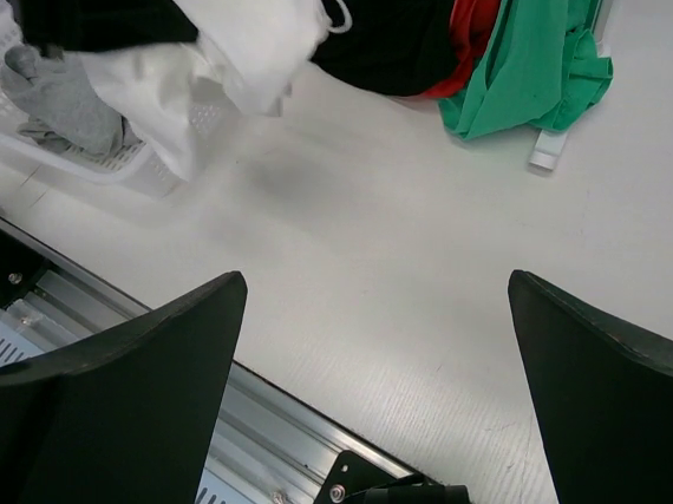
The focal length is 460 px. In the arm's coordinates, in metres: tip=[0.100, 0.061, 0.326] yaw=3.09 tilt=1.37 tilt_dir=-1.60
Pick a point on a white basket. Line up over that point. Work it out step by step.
White basket: pixel (135, 168)
Spot straight below the gripper: (413, 404)
Gap right in the picture ≈ -0.272 m
Gap up in the picture ≈ 0.216 m
Picture right, in the arm's axes = (cos(yaw), sin(yaw)) = (cos(3.09), sin(3.09)) = (-0.999, 0.052)
Picture up, in the arm's axes = (-sin(yaw), cos(yaw)) = (-0.052, -0.999)
Move = gap right × picture right + gap up × picture up = -0.272 × (-0.999, 0.052) + 0.216 × (-0.052, -0.999) = (0.260, -0.230) m
New position = tip + move = (0.100, 0.061) + (0.260, -0.230) = (0.360, -0.169) m
Distance to move = √(0.260² + (-0.230)²) = 0.347 m
Lined up already (within 0.02 m)? 0.347 ≥ 0.02, so no
